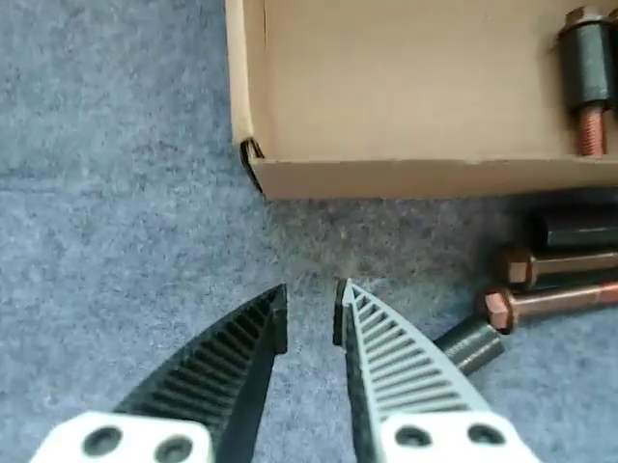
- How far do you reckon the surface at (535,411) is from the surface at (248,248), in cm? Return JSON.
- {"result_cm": 12.8}
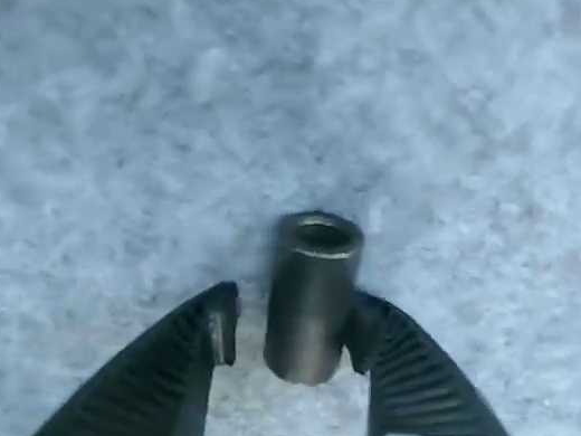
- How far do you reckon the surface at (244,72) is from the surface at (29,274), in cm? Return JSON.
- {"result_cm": 7.8}
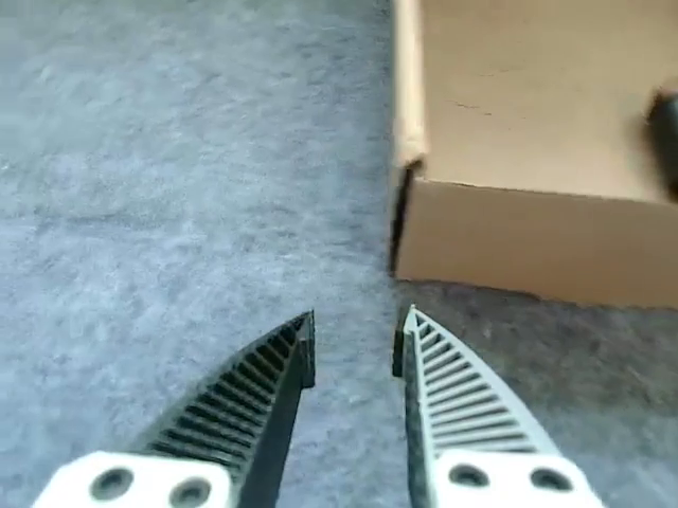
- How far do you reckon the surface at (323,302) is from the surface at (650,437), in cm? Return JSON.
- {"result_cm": 10.6}
